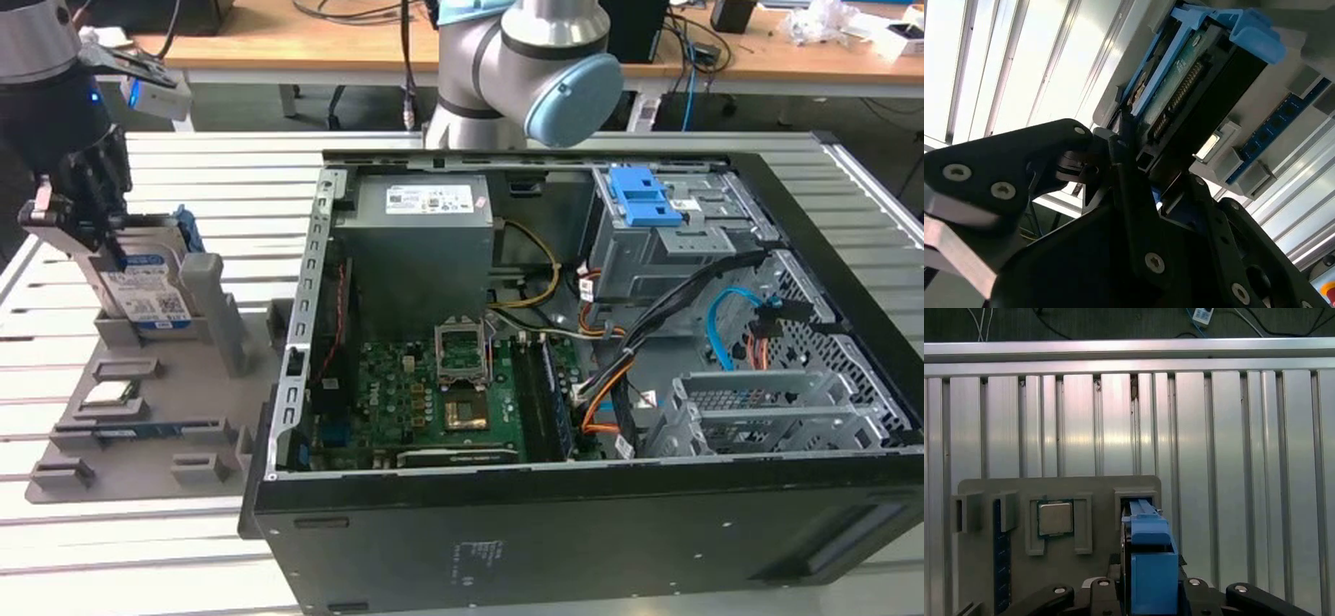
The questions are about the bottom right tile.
The slatted aluminium table at (x=1234, y=469) sits 27.7 cm from the camera.
The estimated distance from the slatted aluminium table at (x=1234, y=469) to the holder at (x=1098, y=489) is 14.6 cm.
From where the picture was taken, the holder at (x=1098, y=489) is about 26.2 cm away.
Checking the processor chip at (x=1055, y=517) against the disk at (x=1149, y=560), the farther from the camera turns out to be the processor chip.
The 3D distance between the disk at (x=1149, y=560) and the processor chip at (x=1055, y=517) comes to 16.2 cm.
